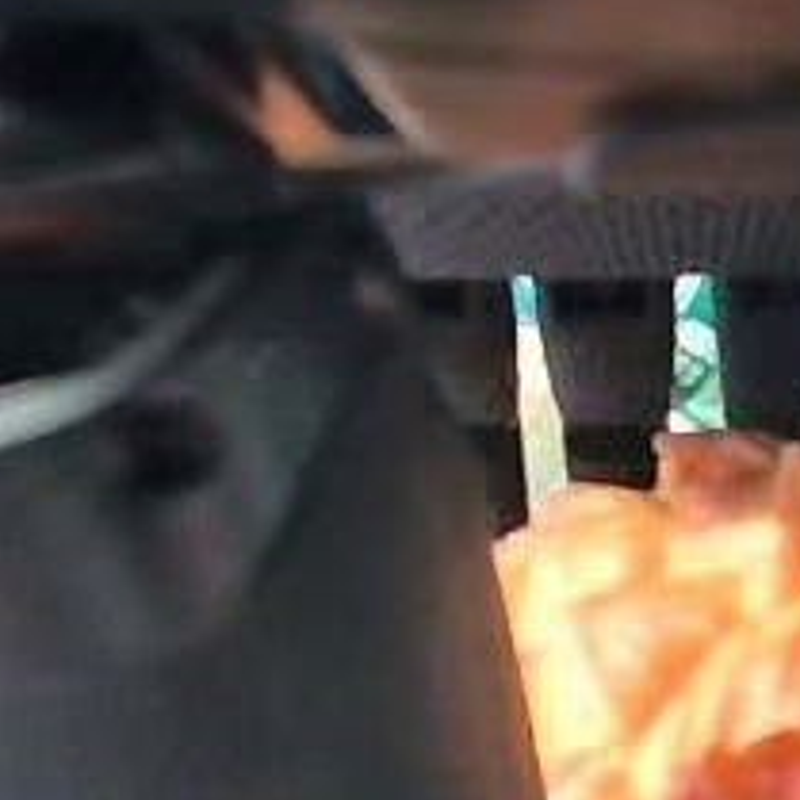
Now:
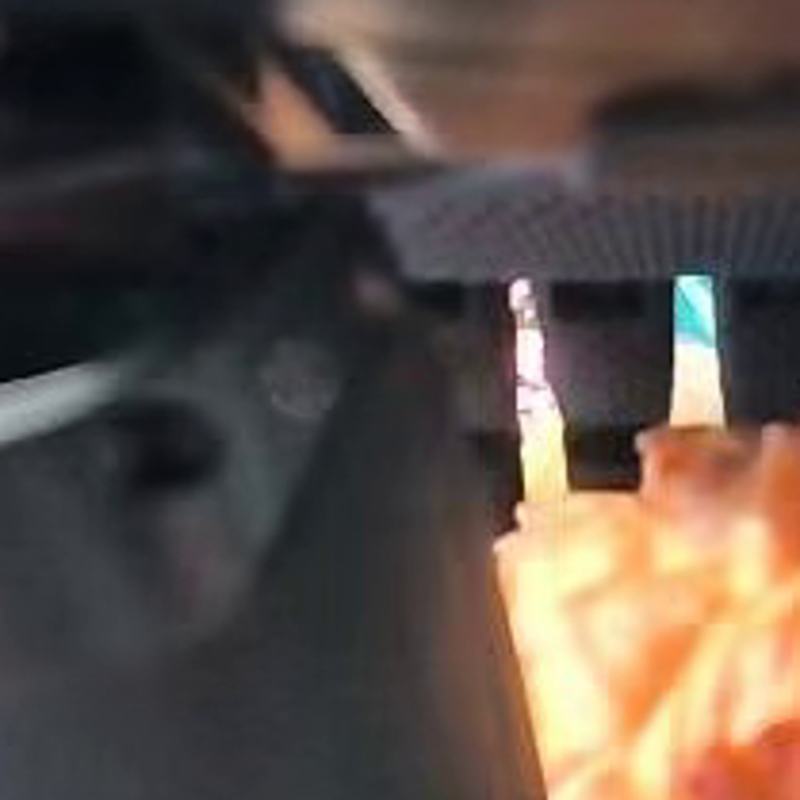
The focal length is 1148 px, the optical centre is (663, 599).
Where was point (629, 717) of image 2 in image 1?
moved
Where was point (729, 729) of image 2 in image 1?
moved
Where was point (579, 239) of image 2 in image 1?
on the gripper
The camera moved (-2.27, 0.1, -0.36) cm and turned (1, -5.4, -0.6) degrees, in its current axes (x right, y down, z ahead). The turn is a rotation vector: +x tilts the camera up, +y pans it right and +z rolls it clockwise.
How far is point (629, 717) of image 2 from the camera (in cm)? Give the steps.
Same point in image 1: it moved, so can't triangulate
Depth ~ 9.4 cm
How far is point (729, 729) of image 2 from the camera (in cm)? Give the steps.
Same point in image 1: it moved, so can't triangulate
Depth ~ 8.8 cm
